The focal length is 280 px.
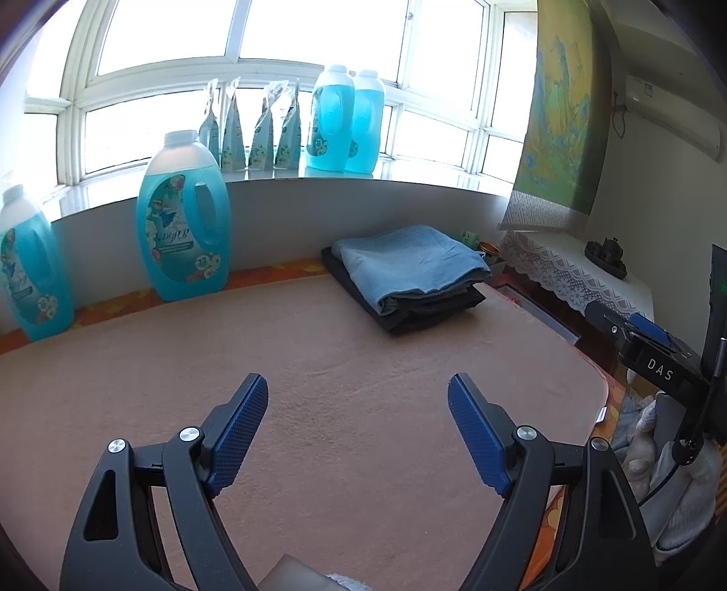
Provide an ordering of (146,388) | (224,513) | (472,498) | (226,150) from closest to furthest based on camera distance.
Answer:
(224,513) < (472,498) < (146,388) < (226,150)

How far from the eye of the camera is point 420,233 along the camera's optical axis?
2.031 feet

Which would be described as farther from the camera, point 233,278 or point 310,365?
point 233,278

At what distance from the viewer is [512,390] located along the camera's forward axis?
34.3 centimetres

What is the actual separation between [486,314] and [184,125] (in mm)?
1300

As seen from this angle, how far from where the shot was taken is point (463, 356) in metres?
0.397

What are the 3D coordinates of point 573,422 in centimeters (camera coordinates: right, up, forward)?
(31.4, -17.7, 29.0)

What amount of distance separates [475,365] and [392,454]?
0.202 m

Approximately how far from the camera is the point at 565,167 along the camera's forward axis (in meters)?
0.962

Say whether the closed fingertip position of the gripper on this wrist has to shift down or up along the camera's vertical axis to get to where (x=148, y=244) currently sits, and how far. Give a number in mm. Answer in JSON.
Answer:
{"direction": "up", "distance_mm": 124}

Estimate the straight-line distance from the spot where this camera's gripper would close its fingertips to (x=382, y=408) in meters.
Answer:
0.193

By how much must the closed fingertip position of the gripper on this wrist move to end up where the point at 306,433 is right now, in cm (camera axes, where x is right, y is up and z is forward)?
(-5.4, -10.0, 13.0)

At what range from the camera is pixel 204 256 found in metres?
0.404

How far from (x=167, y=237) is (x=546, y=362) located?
0.662 meters

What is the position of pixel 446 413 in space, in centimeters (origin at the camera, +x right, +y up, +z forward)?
(10.4, -13.3, 30.3)

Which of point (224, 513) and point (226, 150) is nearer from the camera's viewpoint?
point (224, 513)

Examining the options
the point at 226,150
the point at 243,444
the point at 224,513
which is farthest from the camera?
the point at 226,150

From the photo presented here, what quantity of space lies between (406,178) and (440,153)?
1.191 metres

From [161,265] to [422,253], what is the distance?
485mm

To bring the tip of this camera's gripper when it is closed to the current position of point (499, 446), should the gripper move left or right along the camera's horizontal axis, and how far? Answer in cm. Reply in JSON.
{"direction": "right", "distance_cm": 4.1}

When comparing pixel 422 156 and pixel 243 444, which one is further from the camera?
pixel 422 156

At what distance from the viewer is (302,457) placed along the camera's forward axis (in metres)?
0.236

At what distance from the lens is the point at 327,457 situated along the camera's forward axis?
241mm

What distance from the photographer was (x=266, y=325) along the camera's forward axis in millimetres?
397

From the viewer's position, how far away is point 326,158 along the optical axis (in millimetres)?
601

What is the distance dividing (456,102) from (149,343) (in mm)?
1986

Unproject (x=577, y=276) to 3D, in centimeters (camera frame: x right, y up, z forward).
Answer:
(77.8, 9.1, 76.8)
